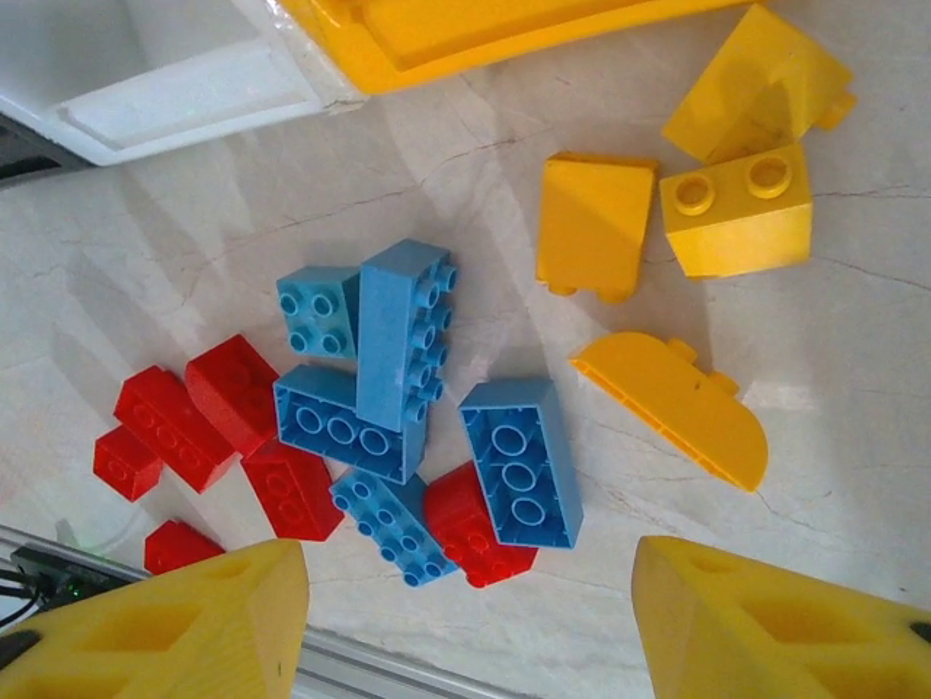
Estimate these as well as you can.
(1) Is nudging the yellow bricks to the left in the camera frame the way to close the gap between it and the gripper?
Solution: yes
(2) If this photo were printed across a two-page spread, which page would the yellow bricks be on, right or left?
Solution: right
